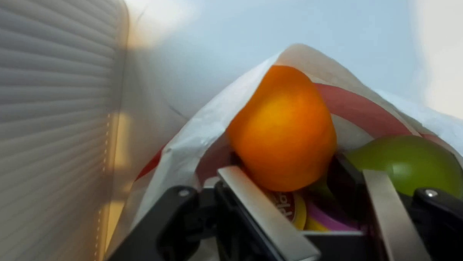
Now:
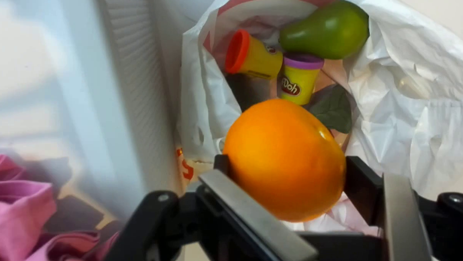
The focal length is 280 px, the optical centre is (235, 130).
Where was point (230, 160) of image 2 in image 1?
on the gripper
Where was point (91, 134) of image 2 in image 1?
out of view
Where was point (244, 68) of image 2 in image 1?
hidden
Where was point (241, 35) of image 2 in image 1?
hidden
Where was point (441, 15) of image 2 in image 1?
out of view
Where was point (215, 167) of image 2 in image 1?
on the gripper
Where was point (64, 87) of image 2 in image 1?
out of view
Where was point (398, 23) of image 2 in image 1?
out of view
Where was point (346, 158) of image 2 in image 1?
on the gripper
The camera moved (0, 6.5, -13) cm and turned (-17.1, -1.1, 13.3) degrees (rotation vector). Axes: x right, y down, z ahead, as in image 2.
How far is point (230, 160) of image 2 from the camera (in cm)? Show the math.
Match in image 1: it moves with the camera, so can't triangulate
Estimated depth ≈ 15.1 cm
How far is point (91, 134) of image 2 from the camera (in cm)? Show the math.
Match in image 1: out of view, so can't triangulate
Estimated depth ≈ 20.3 cm
